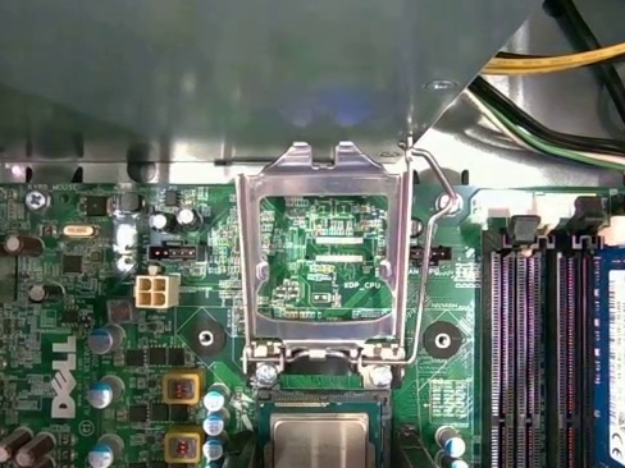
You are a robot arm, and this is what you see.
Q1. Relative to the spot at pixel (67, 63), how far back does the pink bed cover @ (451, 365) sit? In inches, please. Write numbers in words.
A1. not found

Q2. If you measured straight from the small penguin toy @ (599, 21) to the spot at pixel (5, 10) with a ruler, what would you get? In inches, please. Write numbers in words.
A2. small penguin toy not visible

